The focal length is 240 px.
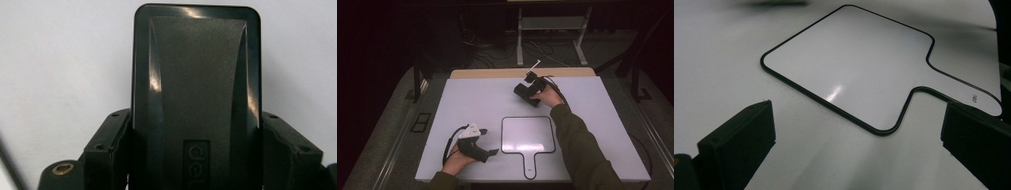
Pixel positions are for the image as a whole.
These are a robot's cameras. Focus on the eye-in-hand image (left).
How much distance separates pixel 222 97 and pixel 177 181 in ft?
0.100

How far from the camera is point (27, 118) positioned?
154 mm

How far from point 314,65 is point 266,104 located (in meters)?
0.043

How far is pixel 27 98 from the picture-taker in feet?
0.517

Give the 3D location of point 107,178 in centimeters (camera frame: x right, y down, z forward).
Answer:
(-1.7, 2.3, 6.3)

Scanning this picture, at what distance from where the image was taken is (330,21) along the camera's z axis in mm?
166

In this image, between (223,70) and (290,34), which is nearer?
(223,70)

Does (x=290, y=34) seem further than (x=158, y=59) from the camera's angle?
Yes

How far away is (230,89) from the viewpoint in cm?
7.8

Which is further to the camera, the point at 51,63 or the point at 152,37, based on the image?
the point at 51,63

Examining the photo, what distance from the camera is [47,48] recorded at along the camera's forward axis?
0.168 metres

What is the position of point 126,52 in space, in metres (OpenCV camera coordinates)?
(-0.029, -0.029, 0.165)

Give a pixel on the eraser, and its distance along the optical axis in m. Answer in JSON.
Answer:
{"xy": [197, 113], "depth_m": 0.076}

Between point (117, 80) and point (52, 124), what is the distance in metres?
0.051

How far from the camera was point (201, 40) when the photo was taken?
7.9 centimetres

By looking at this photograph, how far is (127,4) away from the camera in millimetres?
175

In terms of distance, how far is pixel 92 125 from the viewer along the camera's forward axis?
0.495 feet

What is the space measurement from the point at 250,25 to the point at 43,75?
140 millimetres
